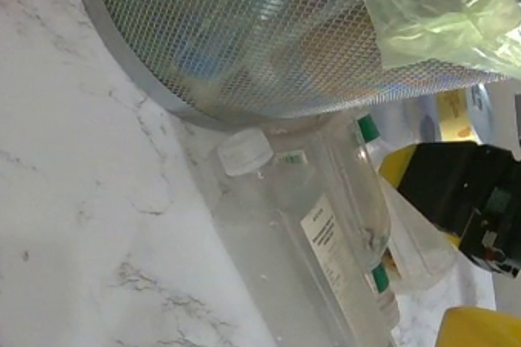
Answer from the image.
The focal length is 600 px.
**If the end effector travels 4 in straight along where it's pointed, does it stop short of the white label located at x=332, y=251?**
Yes.

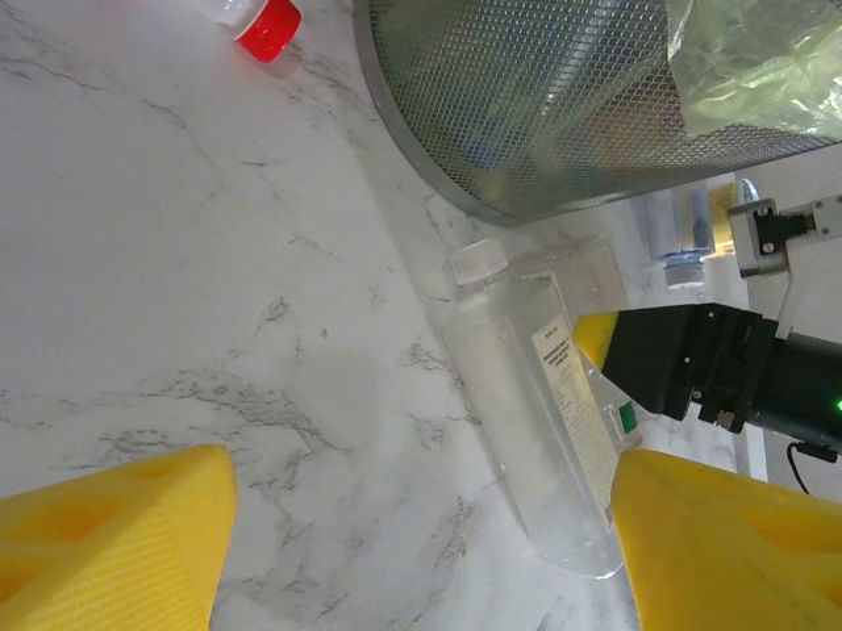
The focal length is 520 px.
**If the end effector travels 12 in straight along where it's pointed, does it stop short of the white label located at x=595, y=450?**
No.

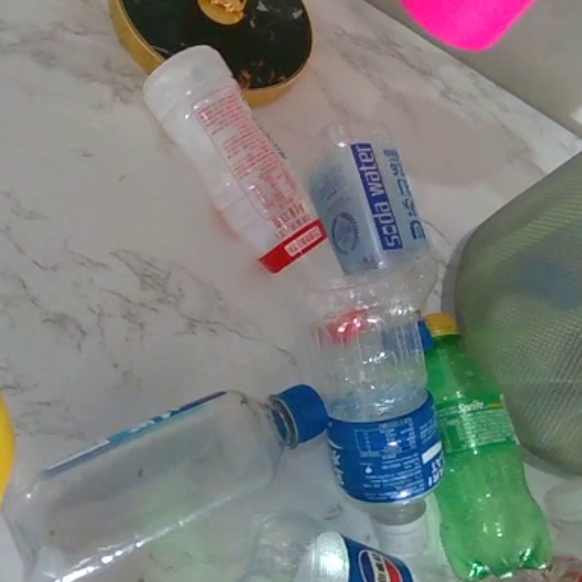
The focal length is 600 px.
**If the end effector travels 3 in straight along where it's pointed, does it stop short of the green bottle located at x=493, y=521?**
Yes.

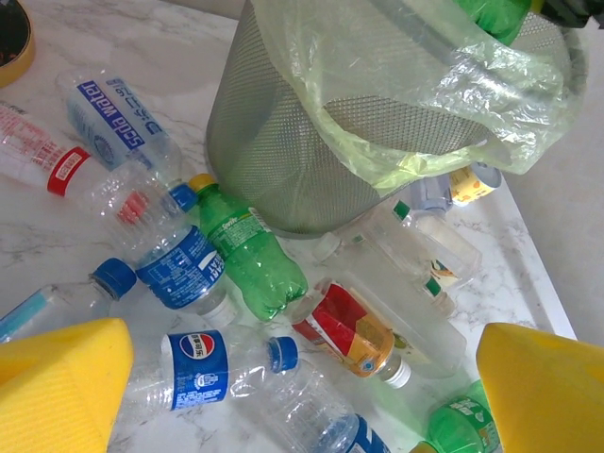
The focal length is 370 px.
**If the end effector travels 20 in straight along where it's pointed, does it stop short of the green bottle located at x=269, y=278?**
No.

